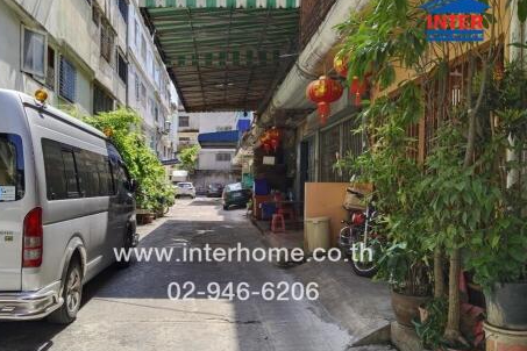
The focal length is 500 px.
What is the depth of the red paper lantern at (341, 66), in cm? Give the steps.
Endpoints: (341, 56), (341, 77)
Physical size ≈ 27.7 cm
Size in pixels = 77 - 56 = 21 px
Depth = focal length · physical size / size in pixels = 500 · 27.7 / 21 = 659.5 cm
